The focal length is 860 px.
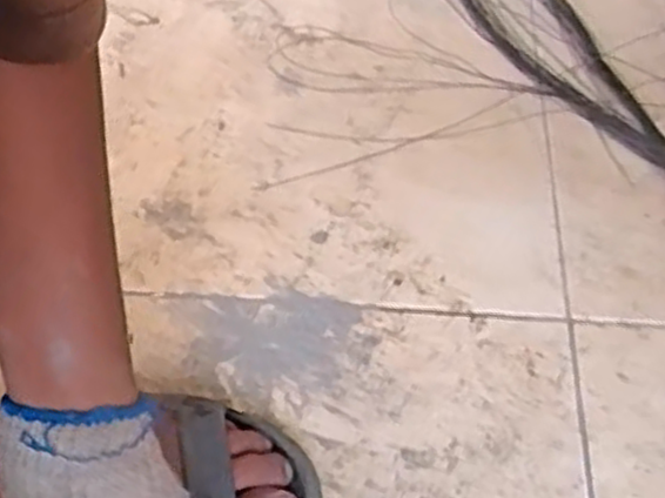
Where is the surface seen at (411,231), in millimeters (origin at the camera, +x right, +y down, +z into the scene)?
(60, -12, 662)

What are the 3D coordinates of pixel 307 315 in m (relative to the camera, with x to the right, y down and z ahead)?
(-0.019, 0.048, 0.613)

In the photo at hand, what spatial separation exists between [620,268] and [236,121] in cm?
33.7

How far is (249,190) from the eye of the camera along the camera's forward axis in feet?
2.264

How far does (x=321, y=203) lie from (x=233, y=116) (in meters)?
0.132

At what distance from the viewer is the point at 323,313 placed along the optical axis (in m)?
0.614

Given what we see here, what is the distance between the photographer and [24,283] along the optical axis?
32.2 centimetres

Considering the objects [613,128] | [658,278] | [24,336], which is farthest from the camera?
[613,128]

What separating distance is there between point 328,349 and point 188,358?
97 millimetres

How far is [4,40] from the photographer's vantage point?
281 millimetres

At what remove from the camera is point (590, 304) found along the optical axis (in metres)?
0.626

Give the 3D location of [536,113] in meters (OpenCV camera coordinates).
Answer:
(0.171, -0.114, 0.750)

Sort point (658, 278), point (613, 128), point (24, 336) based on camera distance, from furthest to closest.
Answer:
1. point (613, 128)
2. point (658, 278)
3. point (24, 336)

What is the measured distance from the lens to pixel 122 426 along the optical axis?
0.347 m

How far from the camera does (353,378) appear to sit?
580 mm

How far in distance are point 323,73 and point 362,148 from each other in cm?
9.1

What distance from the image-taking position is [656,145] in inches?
27.87

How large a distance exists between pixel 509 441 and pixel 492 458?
0.056 feet

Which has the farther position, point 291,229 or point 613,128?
point 613,128

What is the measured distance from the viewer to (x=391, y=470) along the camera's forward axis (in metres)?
0.534

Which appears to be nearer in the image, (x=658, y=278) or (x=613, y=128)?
(x=658, y=278)

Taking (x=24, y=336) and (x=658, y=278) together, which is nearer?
(x=24, y=336)

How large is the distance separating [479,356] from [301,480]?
163 mm
